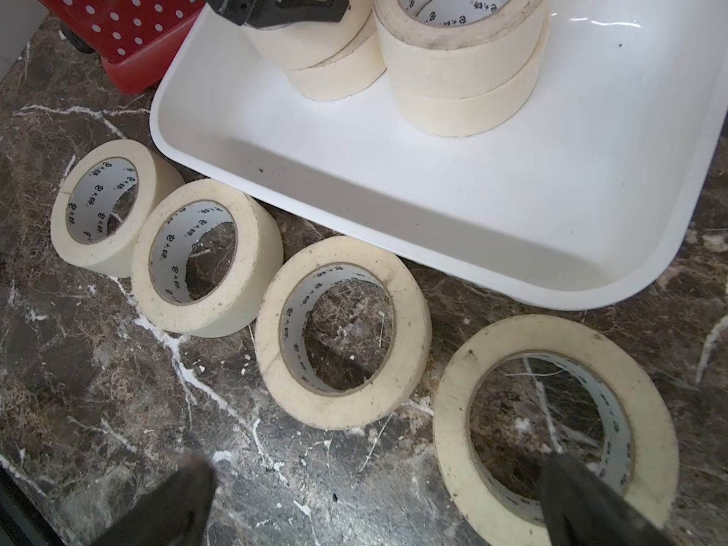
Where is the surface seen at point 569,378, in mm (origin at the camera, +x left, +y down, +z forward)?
(-128, 61, 206)

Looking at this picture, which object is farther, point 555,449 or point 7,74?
point 7,74

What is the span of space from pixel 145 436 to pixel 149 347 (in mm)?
67

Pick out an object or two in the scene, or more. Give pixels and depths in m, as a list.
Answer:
- end roll (554, 335): 0.182 m

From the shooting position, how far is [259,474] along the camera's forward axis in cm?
24.7

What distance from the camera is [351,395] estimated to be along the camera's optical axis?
206 mm

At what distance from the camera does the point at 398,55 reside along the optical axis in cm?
22.2

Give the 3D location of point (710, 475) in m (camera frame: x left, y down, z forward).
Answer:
(-0.189, 0.103, 0.174)

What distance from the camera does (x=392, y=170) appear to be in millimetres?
277

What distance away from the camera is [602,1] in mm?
246

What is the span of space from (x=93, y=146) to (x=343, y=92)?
30.1cm

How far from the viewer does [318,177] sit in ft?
0.973

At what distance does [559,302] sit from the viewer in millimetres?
153

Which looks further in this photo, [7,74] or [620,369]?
[7,74]

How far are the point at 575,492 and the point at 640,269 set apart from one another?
113 mm

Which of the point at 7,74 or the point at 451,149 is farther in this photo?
the point at 7,74

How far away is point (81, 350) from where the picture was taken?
0.325 meters

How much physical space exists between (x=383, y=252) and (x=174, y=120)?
19.8 cm
